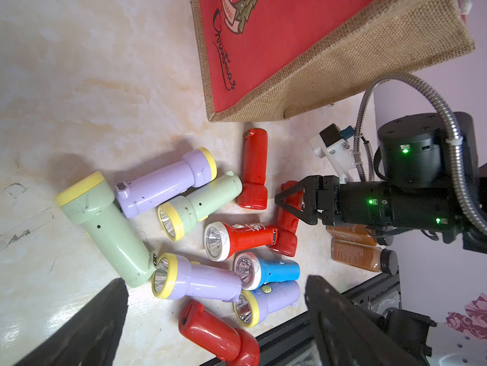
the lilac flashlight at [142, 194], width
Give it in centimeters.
My estimate is 3.4 cm.

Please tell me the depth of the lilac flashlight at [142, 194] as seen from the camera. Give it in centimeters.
Somewhere near 22.3 cm.

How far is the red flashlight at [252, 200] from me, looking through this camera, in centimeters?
The red flashlight at [252, 200] sits about 30.2 cm away.

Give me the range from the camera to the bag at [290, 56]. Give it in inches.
Roughly 7.8 in.

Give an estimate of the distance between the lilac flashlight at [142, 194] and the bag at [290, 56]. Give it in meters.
approx 0.201 m

